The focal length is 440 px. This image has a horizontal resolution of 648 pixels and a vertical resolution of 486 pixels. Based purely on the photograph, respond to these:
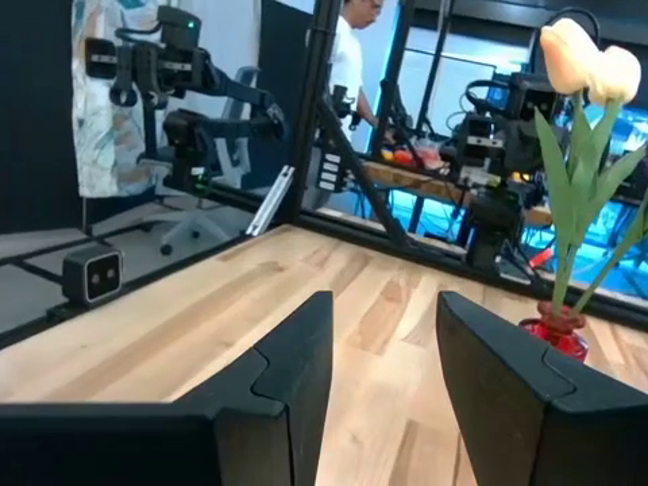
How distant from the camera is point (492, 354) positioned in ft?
0.242

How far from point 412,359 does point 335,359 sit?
0.082m

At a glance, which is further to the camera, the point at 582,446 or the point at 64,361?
the point at 64,361

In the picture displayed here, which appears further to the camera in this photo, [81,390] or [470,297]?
[470,297]

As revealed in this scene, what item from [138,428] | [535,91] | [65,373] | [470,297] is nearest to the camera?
[138,428]

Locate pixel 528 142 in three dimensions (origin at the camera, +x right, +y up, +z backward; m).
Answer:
(0.261, 0.128, -0.538)

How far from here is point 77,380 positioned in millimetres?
346

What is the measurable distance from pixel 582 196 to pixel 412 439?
0.220 m

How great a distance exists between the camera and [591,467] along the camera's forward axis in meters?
0.050

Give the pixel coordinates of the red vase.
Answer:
(556, 332)

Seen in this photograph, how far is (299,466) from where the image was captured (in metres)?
0.064

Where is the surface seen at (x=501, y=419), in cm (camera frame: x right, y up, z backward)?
(3.0, -3.0, -7.2)

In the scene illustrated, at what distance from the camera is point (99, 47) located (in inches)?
35.96

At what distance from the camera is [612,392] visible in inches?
2.28

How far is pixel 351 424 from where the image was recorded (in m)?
0.344

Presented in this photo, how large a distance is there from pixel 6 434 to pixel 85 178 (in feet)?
8.864

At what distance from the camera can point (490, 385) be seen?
2.95 inches

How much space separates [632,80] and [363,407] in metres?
0.344
